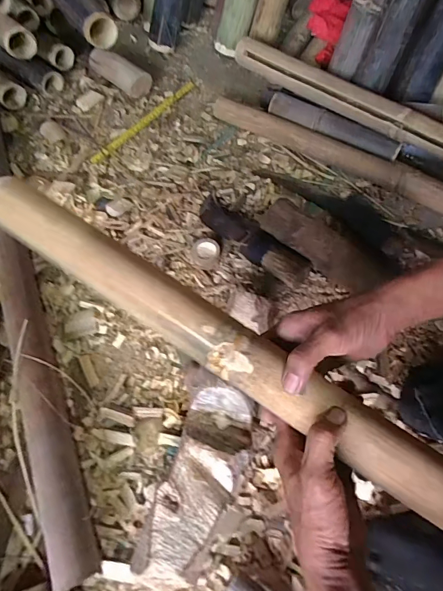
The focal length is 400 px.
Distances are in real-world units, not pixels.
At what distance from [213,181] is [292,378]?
459 millimetres

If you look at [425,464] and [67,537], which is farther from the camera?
[67,537]

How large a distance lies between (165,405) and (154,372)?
0.164 ft

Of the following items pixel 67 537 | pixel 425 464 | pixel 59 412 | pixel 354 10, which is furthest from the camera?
pixel 354 10

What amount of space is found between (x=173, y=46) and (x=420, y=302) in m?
0.816

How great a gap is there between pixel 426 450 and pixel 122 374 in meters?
0.399

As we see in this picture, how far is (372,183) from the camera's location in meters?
0.686

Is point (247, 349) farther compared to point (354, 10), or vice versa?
point (354, 10)

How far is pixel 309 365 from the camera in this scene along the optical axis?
36.4 centimetres

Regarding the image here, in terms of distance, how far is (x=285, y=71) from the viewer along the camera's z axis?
0.705 meters

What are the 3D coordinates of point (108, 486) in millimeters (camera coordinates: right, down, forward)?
(-136, 228, 541)

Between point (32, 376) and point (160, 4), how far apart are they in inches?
30.91

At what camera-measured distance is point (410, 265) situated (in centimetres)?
62.8

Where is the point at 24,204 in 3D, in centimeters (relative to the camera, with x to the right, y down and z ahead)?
(-20.8, -9.8, 43.3)

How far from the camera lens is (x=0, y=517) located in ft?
1.782

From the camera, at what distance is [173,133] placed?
786 millimetres

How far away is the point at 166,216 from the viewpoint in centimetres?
69.2

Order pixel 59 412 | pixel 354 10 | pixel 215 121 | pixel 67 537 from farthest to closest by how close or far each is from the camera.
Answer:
pixel 215 121 > pixel 354 10 > pixel 59 412 > pixel 67 537

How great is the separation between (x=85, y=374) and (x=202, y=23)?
33.94 inches

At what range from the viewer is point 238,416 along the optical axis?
521 millimetres

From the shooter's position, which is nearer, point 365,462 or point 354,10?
point 365,462

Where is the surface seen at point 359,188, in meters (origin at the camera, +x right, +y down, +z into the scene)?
(0.253, -0.196, 0.694)

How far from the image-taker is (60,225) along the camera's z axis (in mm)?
427
